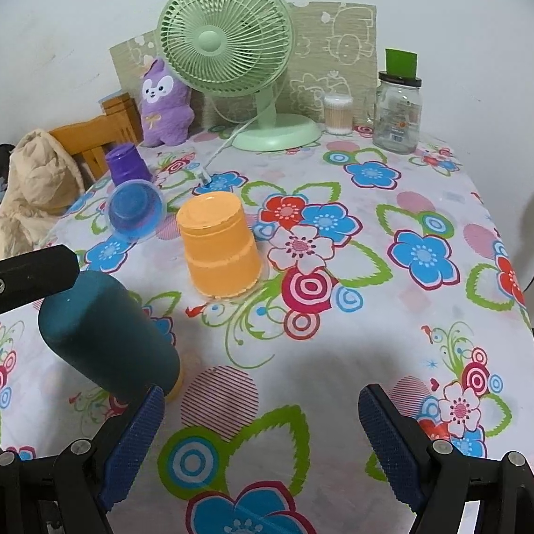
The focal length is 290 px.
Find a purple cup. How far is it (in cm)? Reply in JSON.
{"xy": [126, 165], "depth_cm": 37.3}
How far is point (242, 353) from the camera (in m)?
0.225
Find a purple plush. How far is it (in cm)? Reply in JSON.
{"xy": [168, 114], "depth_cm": 47.3}
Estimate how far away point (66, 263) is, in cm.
9.6
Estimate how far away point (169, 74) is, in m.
0.423
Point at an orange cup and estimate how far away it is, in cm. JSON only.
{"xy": [222, 258], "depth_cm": 22.0}
